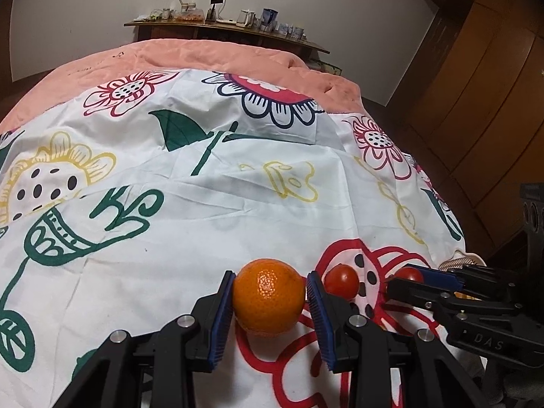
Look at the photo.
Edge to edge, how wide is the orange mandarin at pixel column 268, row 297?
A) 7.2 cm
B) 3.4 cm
B) 3.4 cm
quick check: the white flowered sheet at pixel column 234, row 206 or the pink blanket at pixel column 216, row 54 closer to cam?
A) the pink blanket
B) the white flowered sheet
B) the white flowered sheet
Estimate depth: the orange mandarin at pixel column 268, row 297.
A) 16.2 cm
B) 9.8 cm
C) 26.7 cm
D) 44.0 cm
B) 9.8 cm
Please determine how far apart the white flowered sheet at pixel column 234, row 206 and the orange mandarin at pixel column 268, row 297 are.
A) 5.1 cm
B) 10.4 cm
B) 10.4 cm
